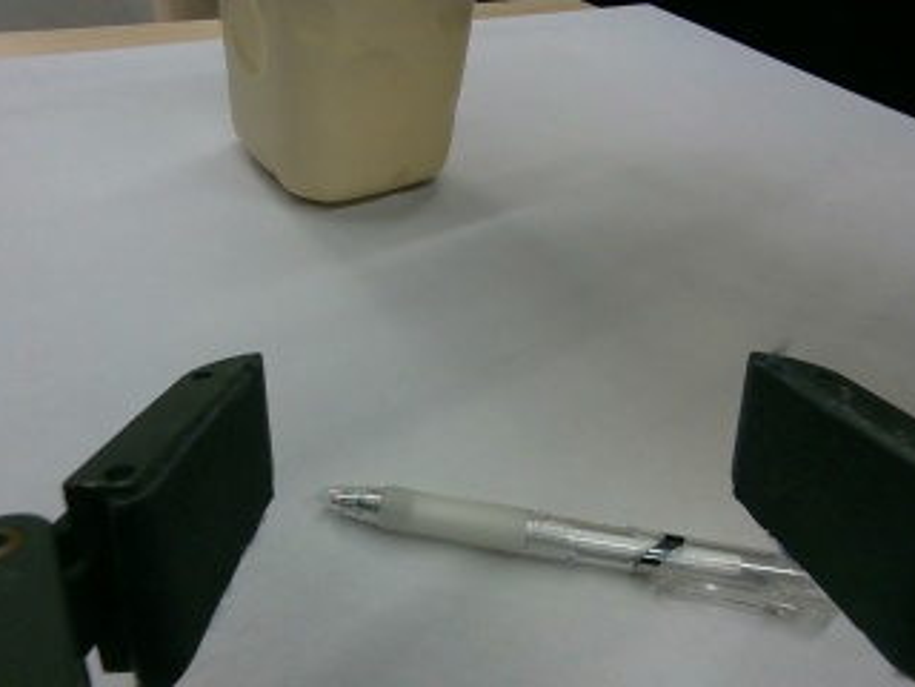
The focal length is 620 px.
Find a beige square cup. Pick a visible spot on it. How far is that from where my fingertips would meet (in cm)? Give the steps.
Where the fingertips would meet: pixel (507, 385), depth ≈ 11.4 cm
Beige square cup: pixel (341, 64), depth ≈ 22.2 cm
Forward = object depth - fingertip depth = 22.2 - 11.4 = 10.8 cm
Right of the fingertips ≈ -5.0 cm
Down from the fingertips ≈ -10.8 cm
Total distance = √(forward² + right² + down²) = √(10.8² + (-5.0)² + (-10.8)²) = 16.1 cm
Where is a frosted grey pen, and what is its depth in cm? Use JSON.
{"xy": [710, 571], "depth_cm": 16.3}
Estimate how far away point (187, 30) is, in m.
0.450
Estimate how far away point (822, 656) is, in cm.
15.8
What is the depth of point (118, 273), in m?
0.222
